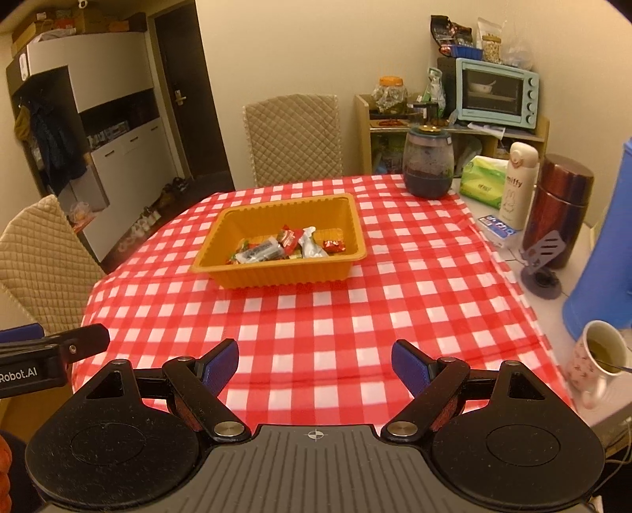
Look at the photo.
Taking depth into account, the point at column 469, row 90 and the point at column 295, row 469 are 140.8 cm apart.
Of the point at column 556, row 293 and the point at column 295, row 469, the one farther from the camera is the point at column 556, row 293.
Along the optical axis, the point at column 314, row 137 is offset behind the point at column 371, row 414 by 93.4 cm.
